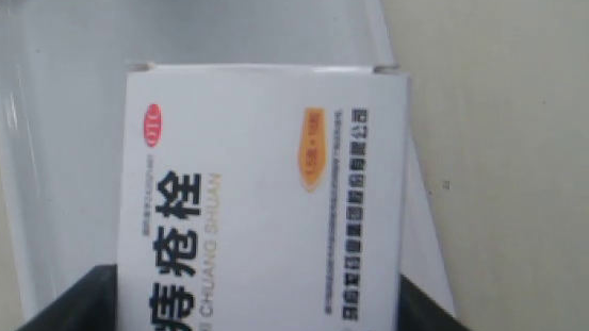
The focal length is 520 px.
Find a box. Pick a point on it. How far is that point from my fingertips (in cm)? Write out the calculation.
Where the fingertips would meet: at (253, 305), depth ≈ 12.0 cm
Box: at (263, 170), depth ≈ 10.7 cm
Ahead = object depth - fingertip depth = 10.7 - 12.0 = -1.3 cm
Right of the fingertips ≈ 0.2 cm
Down from the fingertips ≈ -3.1 cm
Straight-line distance = √(ahead² + right² + down²) = √((-1.3)² + 0.2² + (-3.1)²) = 3.4 cm
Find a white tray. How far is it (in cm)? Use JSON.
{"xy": [71, 11], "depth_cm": 27.3}
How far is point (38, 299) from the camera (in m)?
0.252
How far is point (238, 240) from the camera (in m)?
0.107
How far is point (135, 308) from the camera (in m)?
0.111
